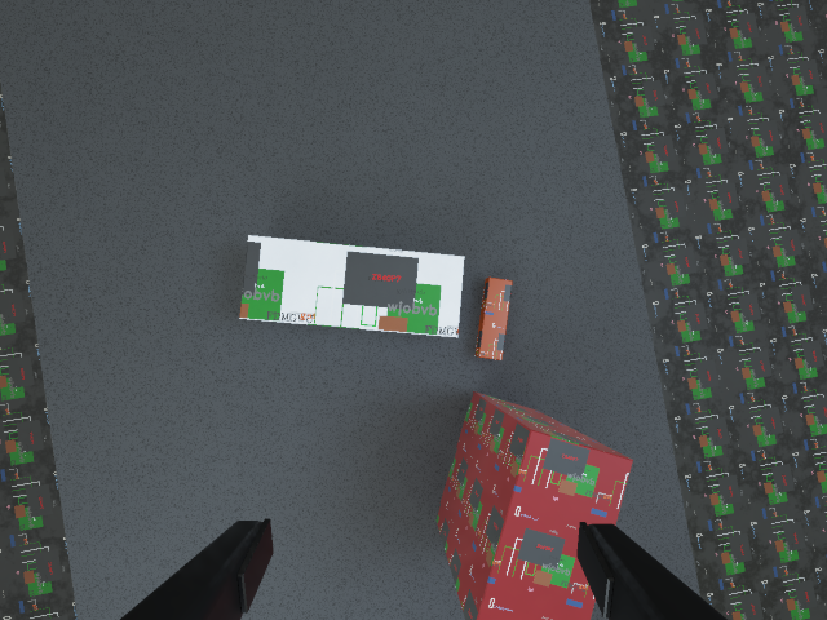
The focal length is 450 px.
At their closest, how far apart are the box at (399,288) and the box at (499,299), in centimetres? 3
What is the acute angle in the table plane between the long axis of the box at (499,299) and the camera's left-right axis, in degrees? 82
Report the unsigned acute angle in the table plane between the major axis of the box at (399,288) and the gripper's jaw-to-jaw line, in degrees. 5
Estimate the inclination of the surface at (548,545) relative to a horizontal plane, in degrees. 0
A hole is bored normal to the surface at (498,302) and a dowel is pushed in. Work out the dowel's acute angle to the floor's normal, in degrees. 0
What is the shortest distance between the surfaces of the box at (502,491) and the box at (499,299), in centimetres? 4
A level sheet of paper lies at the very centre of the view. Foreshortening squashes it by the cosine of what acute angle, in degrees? 5
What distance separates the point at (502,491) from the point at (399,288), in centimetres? 20
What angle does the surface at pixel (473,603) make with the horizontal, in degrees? 89
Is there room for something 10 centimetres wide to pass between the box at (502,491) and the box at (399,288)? No
